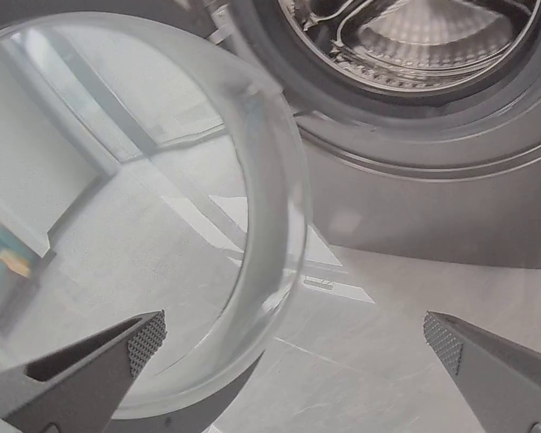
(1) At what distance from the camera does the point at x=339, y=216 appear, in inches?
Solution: 19.6 inches
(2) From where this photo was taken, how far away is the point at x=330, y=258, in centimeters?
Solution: 63.9 centimeters
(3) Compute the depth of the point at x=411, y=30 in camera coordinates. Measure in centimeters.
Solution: 38.5 centimeters
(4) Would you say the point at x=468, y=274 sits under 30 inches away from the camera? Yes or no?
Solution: yes
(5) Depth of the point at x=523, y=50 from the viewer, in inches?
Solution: 7.0 inches
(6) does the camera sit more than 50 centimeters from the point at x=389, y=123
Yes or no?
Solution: no
